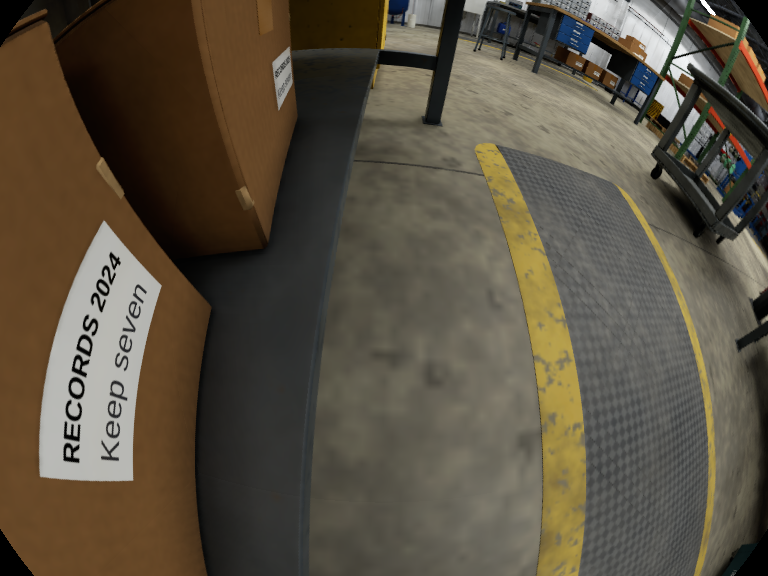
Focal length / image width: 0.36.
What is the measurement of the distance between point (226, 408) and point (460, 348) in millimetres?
368

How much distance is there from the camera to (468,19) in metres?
3.27

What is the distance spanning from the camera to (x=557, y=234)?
583 millimetres

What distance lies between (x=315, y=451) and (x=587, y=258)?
718mm

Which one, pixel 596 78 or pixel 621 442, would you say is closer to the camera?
pixel 621 442

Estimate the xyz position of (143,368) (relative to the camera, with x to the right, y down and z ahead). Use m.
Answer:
(-0.111, 0.037, 0.088)

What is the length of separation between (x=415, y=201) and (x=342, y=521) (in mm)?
625

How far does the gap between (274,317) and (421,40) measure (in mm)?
3434

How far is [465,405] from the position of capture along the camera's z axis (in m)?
0.38

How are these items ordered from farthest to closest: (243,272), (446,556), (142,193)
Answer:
(446,556)
(243,272)
(142,193)

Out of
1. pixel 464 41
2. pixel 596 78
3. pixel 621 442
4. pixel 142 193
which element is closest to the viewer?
pixel 142 193

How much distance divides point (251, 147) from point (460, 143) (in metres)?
0.80

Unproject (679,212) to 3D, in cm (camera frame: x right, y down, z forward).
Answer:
(178.4, -45.6, 90.0)

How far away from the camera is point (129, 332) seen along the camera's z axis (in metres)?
0.08

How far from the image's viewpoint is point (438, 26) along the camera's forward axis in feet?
11.49

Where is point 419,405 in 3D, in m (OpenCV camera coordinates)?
(0.053, 0.174, 0.378)

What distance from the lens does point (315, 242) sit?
0.20 metres

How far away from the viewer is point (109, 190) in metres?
0.07

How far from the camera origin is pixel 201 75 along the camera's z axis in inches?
3.04

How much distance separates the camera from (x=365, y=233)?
53.7 centimetres

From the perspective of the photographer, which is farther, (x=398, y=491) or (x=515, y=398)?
(x=515, y=398)

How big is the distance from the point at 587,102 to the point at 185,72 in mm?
3287

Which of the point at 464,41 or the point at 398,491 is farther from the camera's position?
the point at 464,41
